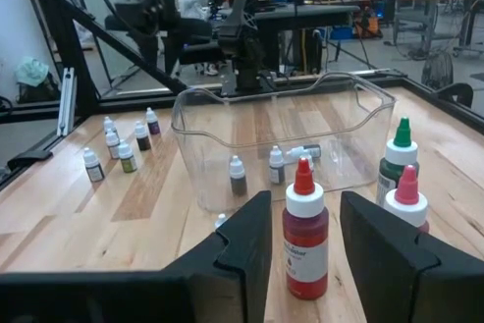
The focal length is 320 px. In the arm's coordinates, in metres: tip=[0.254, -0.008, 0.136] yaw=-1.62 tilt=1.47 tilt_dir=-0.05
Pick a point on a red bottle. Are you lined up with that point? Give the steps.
Red bottle: pixel (305, 233)
Going straight down, the gripper lands: below the picture
Error right in the picture ~ 0.010 m
Error up in the picture ~ 0.085 m
Picture right, in the arm's axes = (cos(yaw), sin(yaw)) = (cos(-1.62), sin(-1.62)) = (-0.049, -0.999)
Picture up, in the arm's axes = (-sin(yaw), cos(yaw)) = (0.999, -0.049)
Move = error right * picture right + error up * picture up = 0.010 * (-0.049, -0.999) + 0.085 * (0.999, -0.049) = (0.084, -0.014) m
New position = tip + move = (0.254, -0.008) + (0.084, -0.014) = (0.338, -0.022) m
Distance to move = sqrt(0.084**2 + (-0.014)**2) = 0.085 m
Lined up (within 0.02 m)? 0.085 >= 0.02, so no
